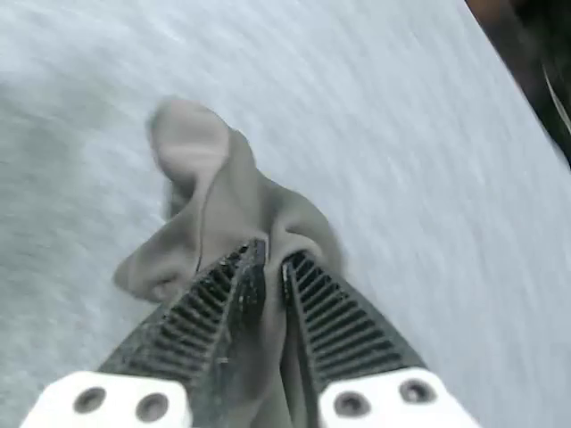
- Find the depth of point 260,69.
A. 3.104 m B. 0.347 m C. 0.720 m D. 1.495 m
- B
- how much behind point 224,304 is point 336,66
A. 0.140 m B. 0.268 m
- B
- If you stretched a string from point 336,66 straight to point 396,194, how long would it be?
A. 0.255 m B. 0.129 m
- B
